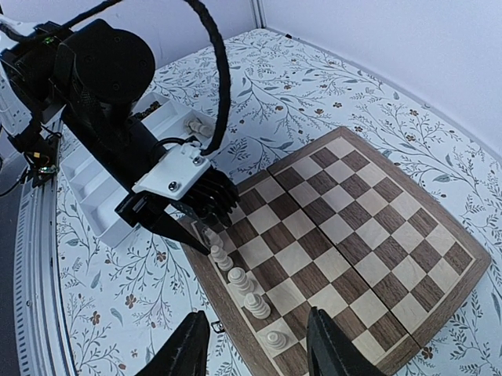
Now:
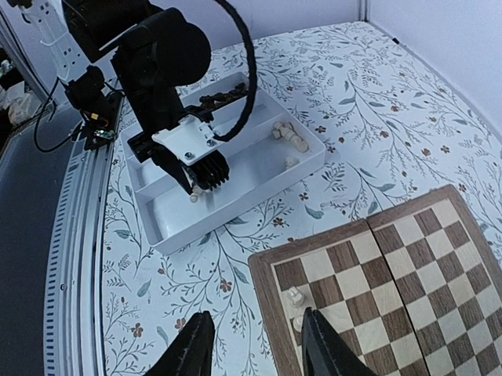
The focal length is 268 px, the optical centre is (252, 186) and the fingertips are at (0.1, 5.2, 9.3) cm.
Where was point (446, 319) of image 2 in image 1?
[365, 229]
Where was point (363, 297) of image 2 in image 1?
[276, 228]
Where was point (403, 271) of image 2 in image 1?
[308, 199]
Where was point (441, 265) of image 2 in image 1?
[345, 187]
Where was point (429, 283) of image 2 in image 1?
[337, 203]
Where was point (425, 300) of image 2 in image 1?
[337, 217]
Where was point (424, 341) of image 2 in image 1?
[348, 252]
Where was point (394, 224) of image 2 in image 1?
[292, 166]
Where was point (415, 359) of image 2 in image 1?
[344, 269]
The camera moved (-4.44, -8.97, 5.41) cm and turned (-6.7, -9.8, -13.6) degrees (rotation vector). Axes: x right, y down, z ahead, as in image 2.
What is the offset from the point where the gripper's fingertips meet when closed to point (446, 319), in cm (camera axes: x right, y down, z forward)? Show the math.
In image 1: (365, 229)
Lens distortion: too large to triangulate
Depth by eye ≈ 20.5 cm
Right of the camera ≈ 20.5 cm
Down from the camera ≈ 14.1 cm
Offset = (right, down, depth) - fingertips = (20.5, 14.1, 20.5) - (0.1, 5.2, 9.3) = (20.4, 8.9, 11.2) cm
Between the fingers? no
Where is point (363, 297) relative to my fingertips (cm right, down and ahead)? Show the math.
In image 1: (276, 228)
Lens distortion: too large to triangulate
Depth by eye ≈ 24.3 cm
Right of the camera ≈ 11.5 cm
Down from the camera ≈ 11.4 cm
Offset = (right, down, depth) - fingertips = (11.5, 11.4, 24.3) - (0.1, 5.2, 9.3) = (11.4, 6.2, 15.0) cm
Between the fingers? no
